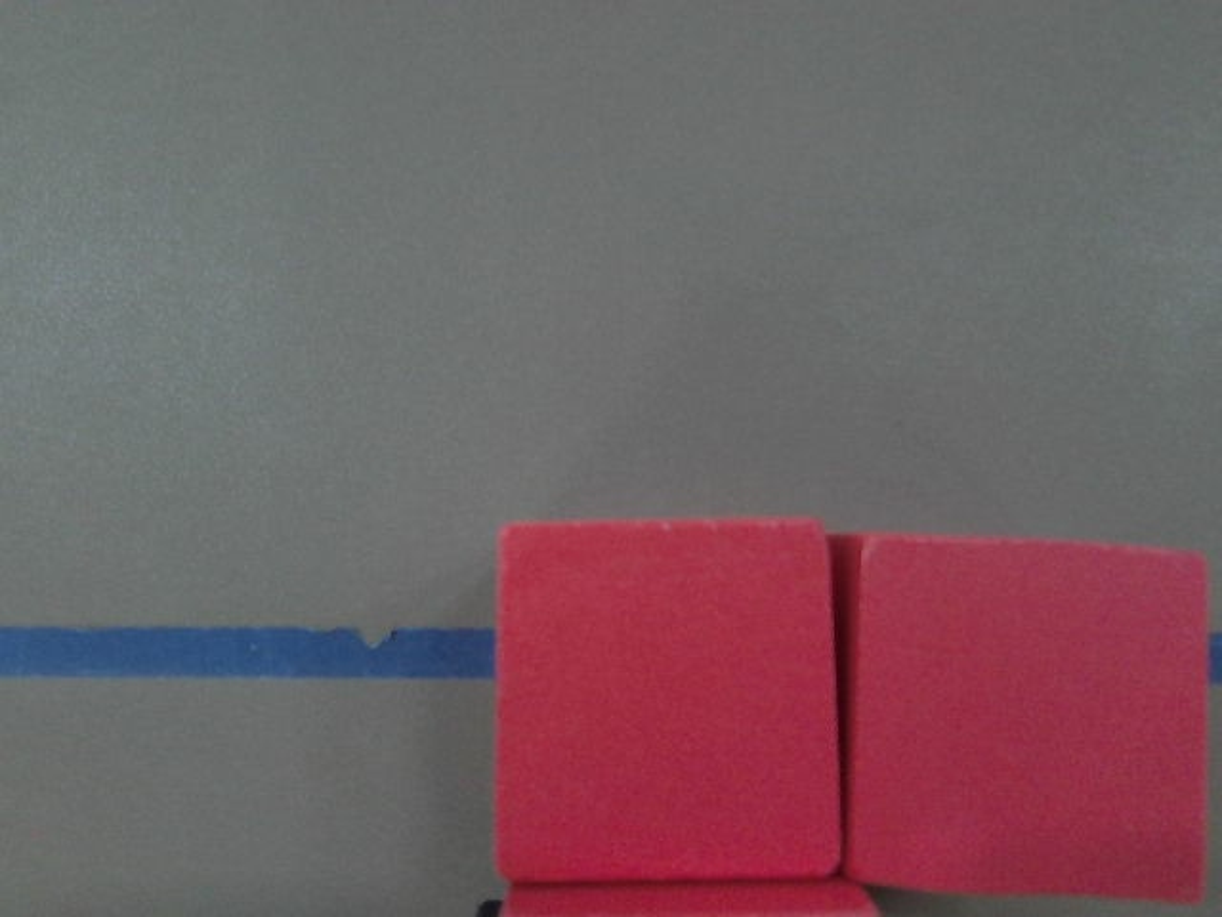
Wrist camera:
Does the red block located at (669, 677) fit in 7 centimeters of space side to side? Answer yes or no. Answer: Yes.
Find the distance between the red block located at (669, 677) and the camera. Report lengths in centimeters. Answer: Roughly 13 centimeters.
